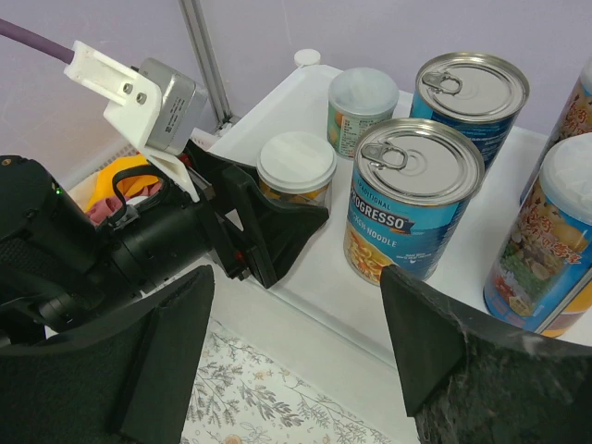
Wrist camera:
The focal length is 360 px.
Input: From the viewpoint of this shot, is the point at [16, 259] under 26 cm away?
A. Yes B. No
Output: A. Yes
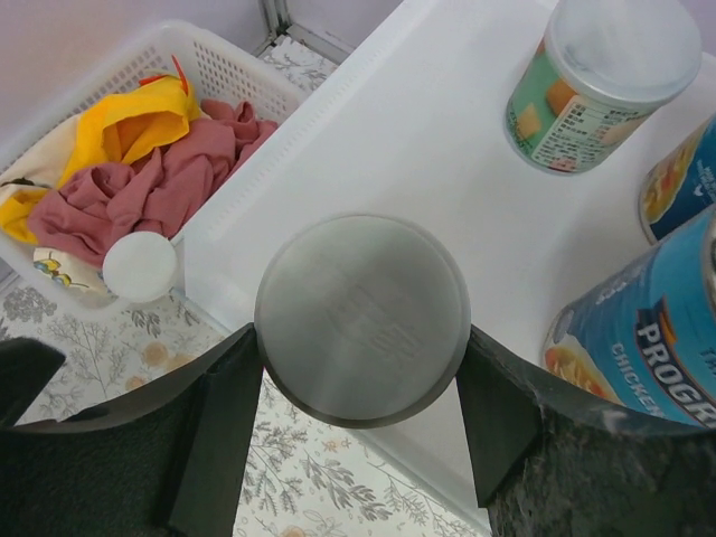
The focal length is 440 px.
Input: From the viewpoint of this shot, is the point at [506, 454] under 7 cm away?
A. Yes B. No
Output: B. No
